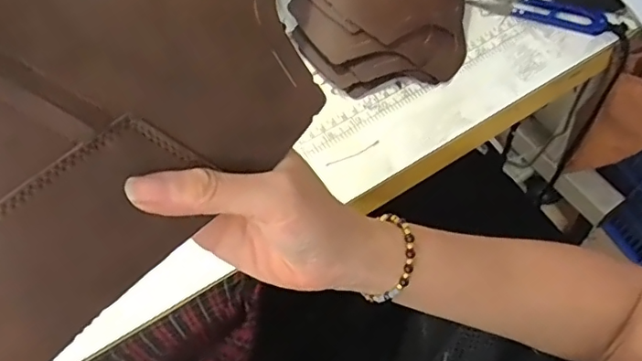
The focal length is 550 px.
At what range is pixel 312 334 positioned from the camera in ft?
1.660

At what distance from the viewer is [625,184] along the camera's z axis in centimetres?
96.7

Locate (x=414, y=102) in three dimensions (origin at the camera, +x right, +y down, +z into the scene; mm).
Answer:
(76, -62, 431)

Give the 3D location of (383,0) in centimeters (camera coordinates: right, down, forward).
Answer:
(5.1, -14.4, 43.3)

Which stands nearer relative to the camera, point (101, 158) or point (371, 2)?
point (101, 158)

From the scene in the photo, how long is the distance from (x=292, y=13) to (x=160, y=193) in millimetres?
270

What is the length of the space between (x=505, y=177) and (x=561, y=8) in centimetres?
22.4

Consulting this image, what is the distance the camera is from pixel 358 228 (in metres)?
0.275

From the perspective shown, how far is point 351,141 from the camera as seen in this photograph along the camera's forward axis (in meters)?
0.418

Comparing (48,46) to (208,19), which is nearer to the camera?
(48,46)

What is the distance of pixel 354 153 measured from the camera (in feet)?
1.356

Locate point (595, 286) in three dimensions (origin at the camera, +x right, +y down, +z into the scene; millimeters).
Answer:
(172, 66, 329)

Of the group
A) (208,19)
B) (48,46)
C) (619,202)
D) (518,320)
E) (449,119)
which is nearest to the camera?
(48,46)

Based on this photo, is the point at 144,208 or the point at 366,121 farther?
the point at 366,121

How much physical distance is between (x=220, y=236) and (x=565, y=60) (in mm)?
324

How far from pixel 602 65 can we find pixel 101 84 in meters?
0.403

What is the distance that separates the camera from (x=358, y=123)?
0.427m

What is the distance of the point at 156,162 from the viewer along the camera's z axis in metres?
0.231

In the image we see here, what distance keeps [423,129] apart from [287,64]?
0.644ft

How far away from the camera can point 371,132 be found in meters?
0.422

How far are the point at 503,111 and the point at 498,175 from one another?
0.697ft

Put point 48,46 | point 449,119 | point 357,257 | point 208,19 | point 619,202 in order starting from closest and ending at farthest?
point 48,46
point 208,19
point 357,257
point 449,119
point 619,202

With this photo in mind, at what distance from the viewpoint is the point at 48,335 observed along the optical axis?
0.232 m
